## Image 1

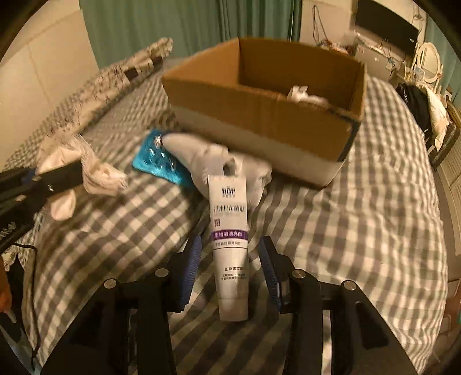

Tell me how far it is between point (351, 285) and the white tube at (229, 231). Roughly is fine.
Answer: ~85 millimetres
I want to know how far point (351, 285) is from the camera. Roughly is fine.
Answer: ~61 millimetres
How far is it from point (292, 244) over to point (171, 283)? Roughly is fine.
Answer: ~97 millimetres
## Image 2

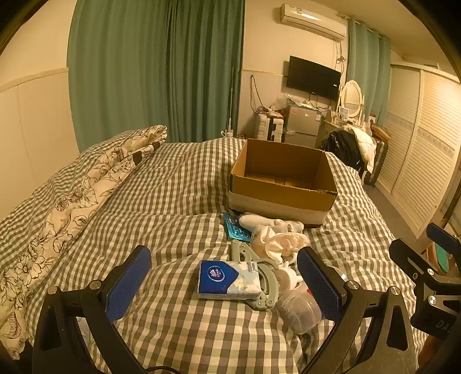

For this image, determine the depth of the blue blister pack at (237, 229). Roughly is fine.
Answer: ~326 millimetres
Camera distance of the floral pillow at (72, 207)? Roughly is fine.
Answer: ~340 millimetres
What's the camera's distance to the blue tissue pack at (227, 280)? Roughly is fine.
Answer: ~188 millimetres
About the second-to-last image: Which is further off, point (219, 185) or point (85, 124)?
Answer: point (85, 124)
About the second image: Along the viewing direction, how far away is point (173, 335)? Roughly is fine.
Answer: ~145 millimetres
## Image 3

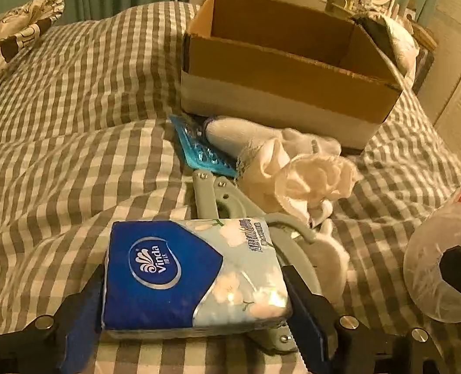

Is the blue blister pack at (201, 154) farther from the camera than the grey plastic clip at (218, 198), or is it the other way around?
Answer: the blue blister pack
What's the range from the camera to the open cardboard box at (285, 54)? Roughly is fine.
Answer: ~206 millimetres
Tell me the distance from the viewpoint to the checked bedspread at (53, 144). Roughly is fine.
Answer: ~244 millimetres
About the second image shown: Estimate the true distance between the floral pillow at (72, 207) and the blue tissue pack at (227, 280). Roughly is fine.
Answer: ~437 millimetres
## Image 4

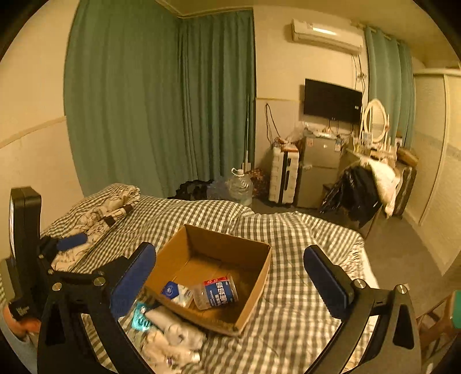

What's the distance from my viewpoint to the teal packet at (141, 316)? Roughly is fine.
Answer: ~271 millimetres
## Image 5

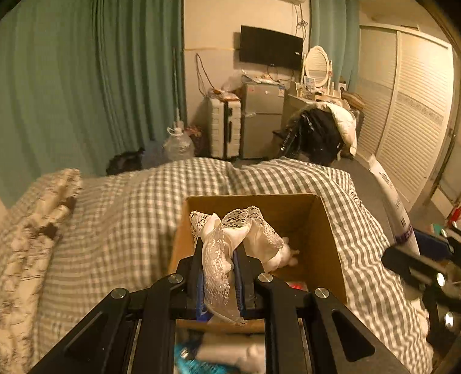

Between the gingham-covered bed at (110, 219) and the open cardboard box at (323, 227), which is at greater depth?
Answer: the gingham-covered bed
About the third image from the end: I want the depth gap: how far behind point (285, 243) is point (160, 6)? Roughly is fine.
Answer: ~236 millimetres
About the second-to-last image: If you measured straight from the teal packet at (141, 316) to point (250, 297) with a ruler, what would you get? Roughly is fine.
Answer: ~239 millimetres
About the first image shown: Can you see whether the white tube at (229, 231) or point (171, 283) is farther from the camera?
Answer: the white tube at (229, 231)
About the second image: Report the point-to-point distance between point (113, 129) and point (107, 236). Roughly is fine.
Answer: ~1044 millimetres
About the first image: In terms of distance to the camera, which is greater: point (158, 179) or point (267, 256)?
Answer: point (158, 179)
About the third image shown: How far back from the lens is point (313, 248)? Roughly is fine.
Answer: ~149 millimetres
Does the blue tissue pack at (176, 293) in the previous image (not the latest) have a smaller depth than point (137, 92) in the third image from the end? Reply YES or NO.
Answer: NO
